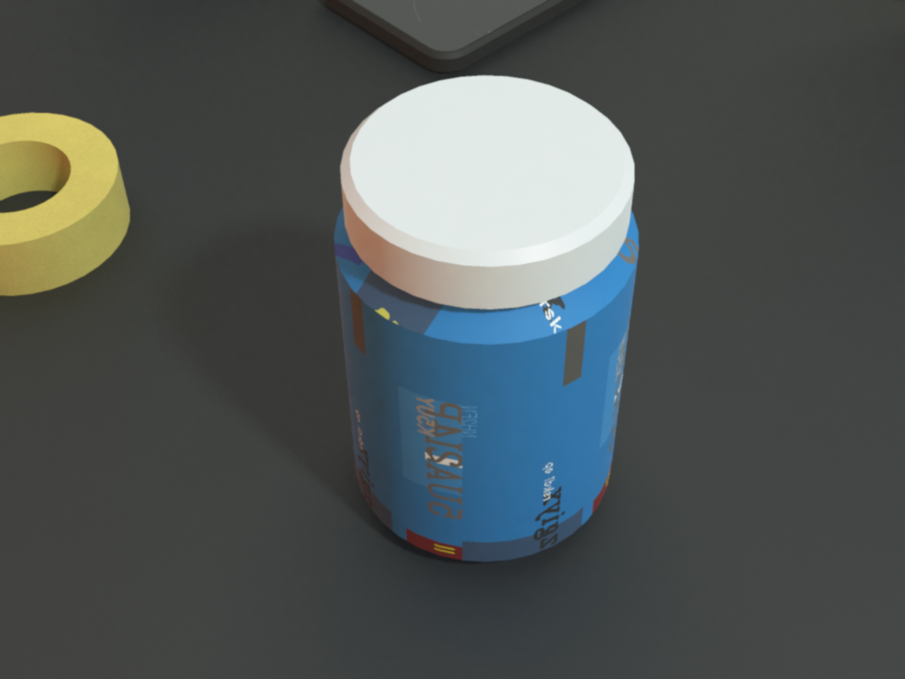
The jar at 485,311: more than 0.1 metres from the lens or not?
Yes.

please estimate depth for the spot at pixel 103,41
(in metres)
0.463 metres.

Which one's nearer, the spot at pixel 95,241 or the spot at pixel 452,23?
The spot at pixel 95,241.

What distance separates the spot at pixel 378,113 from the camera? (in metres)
0.273 metres.

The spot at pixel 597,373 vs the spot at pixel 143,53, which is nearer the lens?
The spot at pixel 597,373.

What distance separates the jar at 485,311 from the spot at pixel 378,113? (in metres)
0.049 metres.

